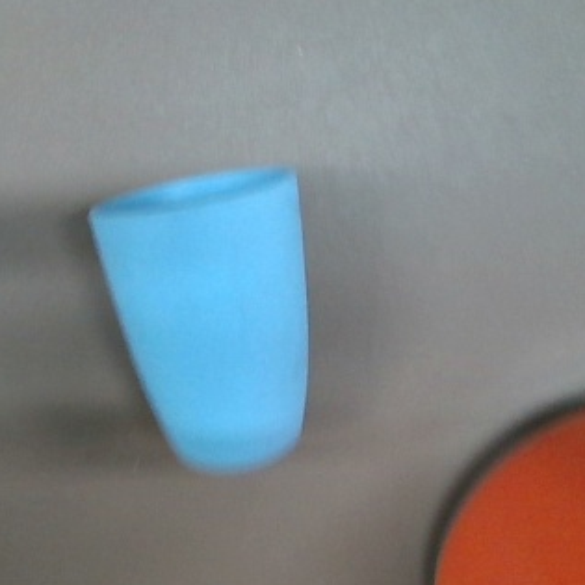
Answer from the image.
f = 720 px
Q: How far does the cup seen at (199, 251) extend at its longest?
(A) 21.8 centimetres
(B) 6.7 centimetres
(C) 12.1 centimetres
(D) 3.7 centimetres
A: (C)
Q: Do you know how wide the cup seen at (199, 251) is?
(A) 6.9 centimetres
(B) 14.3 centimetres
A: (A)
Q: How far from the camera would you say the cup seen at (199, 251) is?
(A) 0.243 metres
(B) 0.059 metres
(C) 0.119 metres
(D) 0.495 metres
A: (A)
